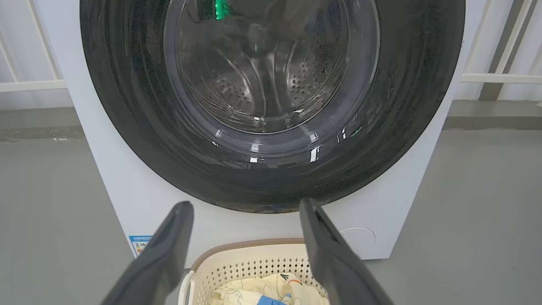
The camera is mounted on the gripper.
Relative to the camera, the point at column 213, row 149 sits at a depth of forty-two centimetres.
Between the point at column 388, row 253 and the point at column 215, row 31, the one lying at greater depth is the point at column 388, row 253.
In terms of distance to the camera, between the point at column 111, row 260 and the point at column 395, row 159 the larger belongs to the point at column 111, row 260.
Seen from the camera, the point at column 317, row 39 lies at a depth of forty centimetres.
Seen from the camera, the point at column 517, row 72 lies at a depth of one hundred thirty-two centimetres.
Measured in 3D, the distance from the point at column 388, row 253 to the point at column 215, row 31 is fifty-eight centimetres.
